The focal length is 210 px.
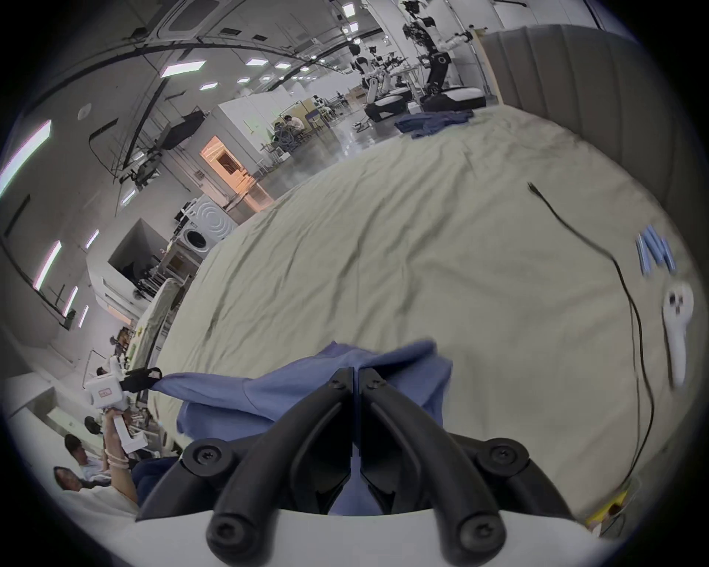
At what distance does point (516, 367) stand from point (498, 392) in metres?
0.031

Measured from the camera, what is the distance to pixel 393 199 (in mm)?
427

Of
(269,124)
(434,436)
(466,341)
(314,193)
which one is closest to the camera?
(434,436)

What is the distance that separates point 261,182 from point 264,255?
5.907 m

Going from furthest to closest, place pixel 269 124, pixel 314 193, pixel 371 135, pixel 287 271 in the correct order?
pixel 269 124 → pixel 371 135 → pixel 314 193 → pixel 287 271

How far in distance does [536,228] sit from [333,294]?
339 millimetres

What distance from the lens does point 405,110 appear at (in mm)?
2736

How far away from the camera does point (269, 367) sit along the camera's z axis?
32.8 cm

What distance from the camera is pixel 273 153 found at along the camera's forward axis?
5393 millimetres

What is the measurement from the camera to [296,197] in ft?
2.601

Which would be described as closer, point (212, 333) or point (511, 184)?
point (511, 184)

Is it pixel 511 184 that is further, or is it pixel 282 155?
pixel 282 155

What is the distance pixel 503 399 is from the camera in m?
0.149

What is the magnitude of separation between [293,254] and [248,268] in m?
0.219

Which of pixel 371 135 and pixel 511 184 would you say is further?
pixel 371 135

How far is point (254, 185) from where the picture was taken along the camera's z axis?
216.82 inches

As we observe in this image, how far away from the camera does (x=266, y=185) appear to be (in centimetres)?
447.1

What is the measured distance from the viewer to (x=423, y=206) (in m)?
0.364

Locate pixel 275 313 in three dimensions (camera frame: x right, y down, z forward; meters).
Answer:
(-0.159, 0.060, 0.404)

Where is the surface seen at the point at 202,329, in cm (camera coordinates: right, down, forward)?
(-49.8, 15.0, 56.6)

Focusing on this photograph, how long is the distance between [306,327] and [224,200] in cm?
819.1

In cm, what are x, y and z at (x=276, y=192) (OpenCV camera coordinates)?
(-141.5, -166.9, 342.1)

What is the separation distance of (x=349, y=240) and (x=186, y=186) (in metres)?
8.604
